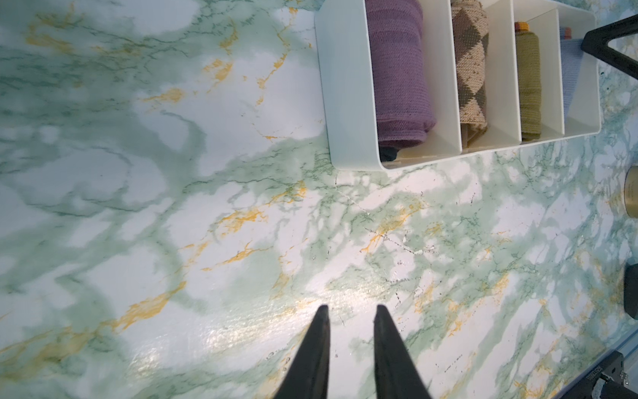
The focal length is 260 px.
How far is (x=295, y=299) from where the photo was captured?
8.04 inches

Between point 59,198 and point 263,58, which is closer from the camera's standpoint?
point 59,198

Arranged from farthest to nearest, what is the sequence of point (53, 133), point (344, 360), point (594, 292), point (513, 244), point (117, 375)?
point (594, 292), point (513, 244), point (344, 360), point (117, 375), point (53, 133)

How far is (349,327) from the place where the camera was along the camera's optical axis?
0.22 metres

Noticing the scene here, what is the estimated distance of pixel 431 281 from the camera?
252 millimetres

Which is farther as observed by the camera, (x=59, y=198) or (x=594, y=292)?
(x=594, y=292)

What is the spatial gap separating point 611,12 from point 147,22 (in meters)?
0.69

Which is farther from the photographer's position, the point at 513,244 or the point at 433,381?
the point at 513,244

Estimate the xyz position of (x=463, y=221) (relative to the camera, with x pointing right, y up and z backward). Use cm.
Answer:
(15.7, -2.1, -26.2)

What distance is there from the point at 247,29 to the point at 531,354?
47.4 cm

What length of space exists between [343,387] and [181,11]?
0.927ft

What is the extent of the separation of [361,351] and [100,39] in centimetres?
27.0

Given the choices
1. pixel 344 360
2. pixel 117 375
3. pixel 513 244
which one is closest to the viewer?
pixel 117 375

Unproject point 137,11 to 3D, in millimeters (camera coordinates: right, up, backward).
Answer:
(-104, 102, -151)

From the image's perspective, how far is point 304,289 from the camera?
0.674ft

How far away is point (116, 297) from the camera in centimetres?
16.6

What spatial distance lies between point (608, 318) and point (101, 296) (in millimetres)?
695

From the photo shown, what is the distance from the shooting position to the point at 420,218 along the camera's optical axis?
0.24m

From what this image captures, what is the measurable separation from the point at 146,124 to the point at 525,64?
309 millimetres

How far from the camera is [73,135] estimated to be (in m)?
0.15

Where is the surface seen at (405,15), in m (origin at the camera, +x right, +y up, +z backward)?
(0.058, 0.116, -0.155)

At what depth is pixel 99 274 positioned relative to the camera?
162mm

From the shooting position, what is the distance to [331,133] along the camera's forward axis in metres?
0.19
